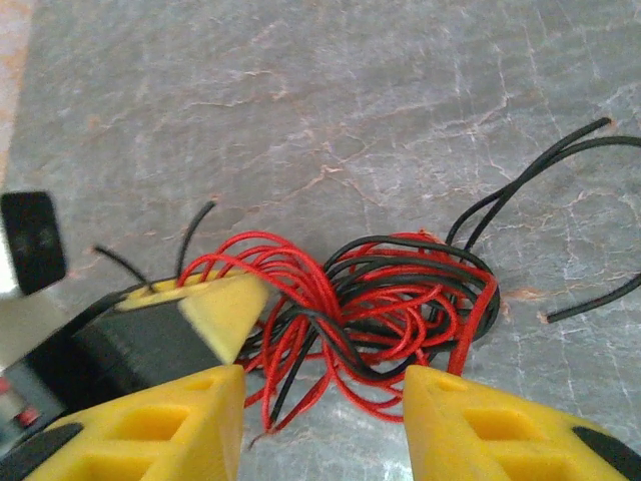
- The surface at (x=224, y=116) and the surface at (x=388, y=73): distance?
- 13 cm
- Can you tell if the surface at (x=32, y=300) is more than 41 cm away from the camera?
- nope
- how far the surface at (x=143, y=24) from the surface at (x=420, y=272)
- 34 cm
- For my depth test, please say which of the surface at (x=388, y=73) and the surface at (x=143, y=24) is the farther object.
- the surface at (x=143, y=24)
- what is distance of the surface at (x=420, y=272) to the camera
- 17 cm
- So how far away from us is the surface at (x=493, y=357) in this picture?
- 18 cm
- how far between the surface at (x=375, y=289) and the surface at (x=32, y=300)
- 15 cm
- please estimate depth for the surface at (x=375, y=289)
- 17 cm
